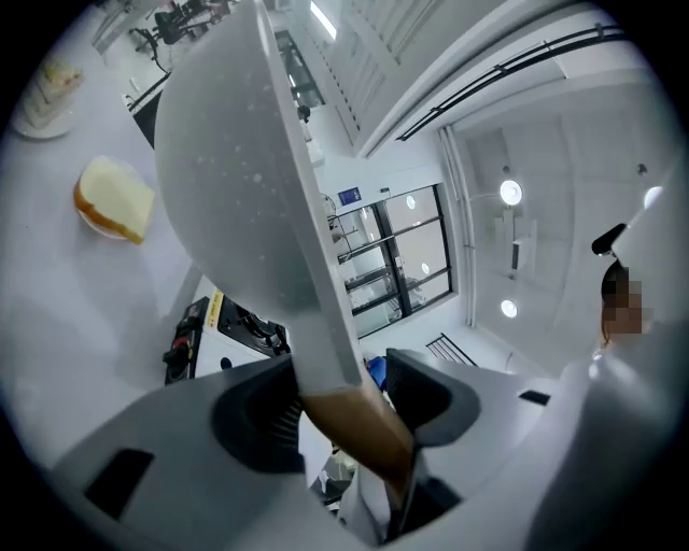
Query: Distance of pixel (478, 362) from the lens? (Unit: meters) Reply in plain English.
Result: From the viewpoint of this photo, pixel (478, 362) is 3.62 m away.
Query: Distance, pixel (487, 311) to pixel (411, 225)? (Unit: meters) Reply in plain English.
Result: Straight-line distance, pixel (487, 311) to pixel (411, 225): 3.84 m.
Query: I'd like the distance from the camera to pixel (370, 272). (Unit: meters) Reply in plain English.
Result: The distance from the camera to pixel (370, 272) is 4.22 m.
